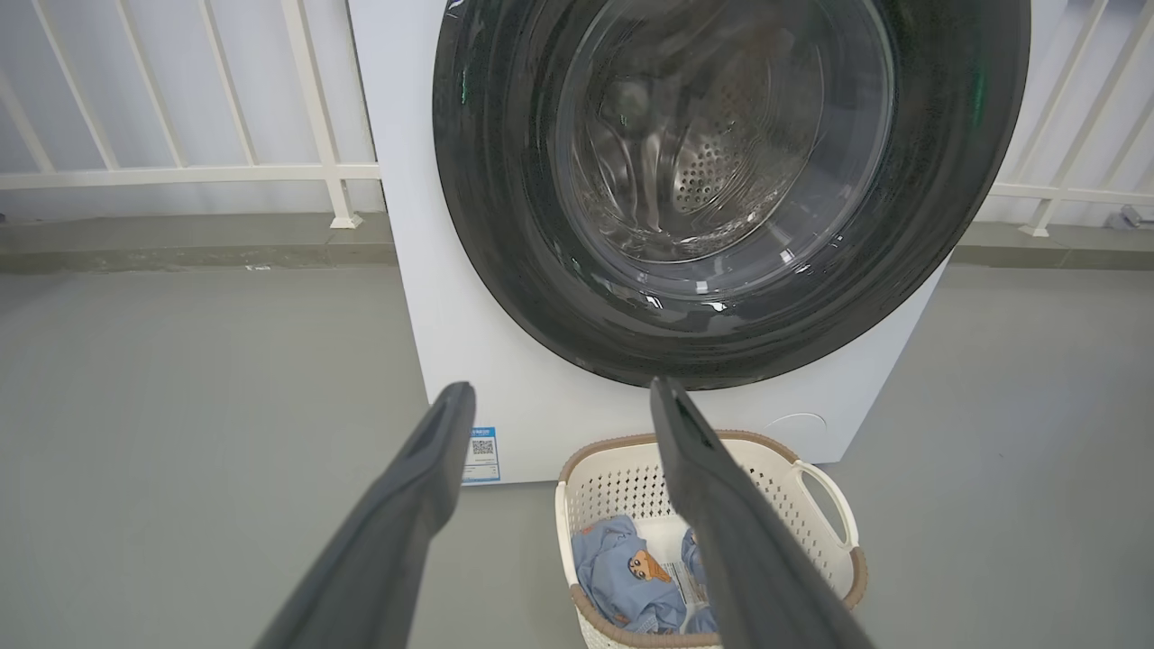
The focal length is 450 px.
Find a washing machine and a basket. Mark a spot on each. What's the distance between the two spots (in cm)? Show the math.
Washing machine: pixel (687, 172), depth ~ 44.6 cm
Basket: pixel (610, 483), depth ~ 53.6 cm
Gap across the image ~ 35.2 cm
Depth gap = 53.6 - 44.6 = 9.0 cm
Total distance = sqrt(gap across the image**2 + depth gap**2) = sqrt(35.2**2 + 9.0**2) = 36.3 cm
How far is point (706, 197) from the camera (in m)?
0.459
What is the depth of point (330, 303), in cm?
100.6
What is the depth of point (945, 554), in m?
0.541
